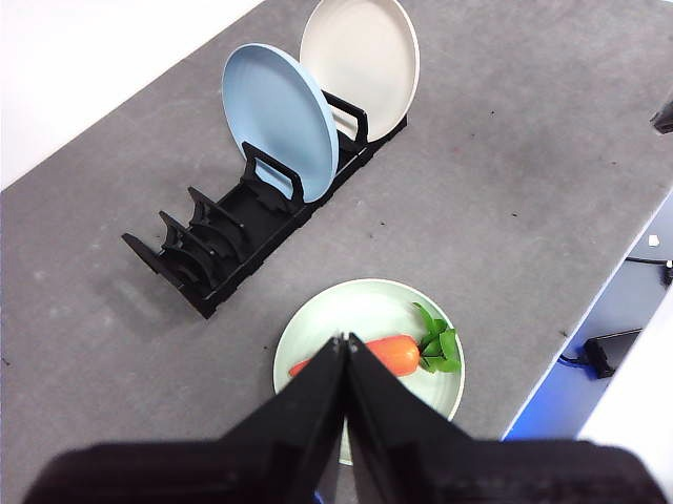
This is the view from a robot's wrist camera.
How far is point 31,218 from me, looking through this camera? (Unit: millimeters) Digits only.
718

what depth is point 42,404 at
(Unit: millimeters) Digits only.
554

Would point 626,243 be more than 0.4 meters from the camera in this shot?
Yes

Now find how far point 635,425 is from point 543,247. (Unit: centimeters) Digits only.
21.5

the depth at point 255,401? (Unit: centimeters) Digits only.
52.6

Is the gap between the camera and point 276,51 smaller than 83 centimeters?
Yes

